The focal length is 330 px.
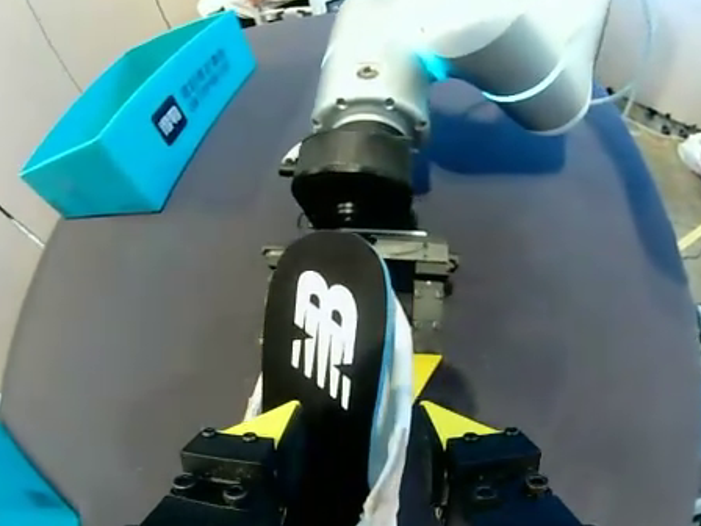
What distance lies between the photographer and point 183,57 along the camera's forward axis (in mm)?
359

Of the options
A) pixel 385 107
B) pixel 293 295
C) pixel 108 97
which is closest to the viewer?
pixel 293 295

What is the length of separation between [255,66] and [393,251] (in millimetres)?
550

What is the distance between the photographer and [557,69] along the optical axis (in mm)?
194

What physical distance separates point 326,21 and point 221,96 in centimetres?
38.0

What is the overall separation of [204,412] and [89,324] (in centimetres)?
22.0

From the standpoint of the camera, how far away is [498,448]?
0.070m

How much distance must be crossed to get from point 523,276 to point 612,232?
5.08 inches

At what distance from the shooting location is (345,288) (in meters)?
0.135

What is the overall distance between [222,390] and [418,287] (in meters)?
0.186

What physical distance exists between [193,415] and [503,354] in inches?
10.54

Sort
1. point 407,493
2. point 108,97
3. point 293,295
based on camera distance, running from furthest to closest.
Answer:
point 108,97, point 407,493, point 293,295

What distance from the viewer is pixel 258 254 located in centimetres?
31.7

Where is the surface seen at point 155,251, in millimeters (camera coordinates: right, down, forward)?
(-234, -16, 349)

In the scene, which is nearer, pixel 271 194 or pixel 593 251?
pixel 593 251

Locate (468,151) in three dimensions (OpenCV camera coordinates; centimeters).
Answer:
(13.2, -12.8, 34.3)

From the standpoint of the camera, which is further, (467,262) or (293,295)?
(467,262)

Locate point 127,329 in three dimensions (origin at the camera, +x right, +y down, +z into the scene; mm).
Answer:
(-249, 70, 303)

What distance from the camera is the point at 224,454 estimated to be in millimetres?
72

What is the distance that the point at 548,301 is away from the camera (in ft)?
0.805

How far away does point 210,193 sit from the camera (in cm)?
37.8

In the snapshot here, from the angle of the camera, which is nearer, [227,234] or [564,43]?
[564,43]

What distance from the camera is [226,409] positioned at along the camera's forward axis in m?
0.246
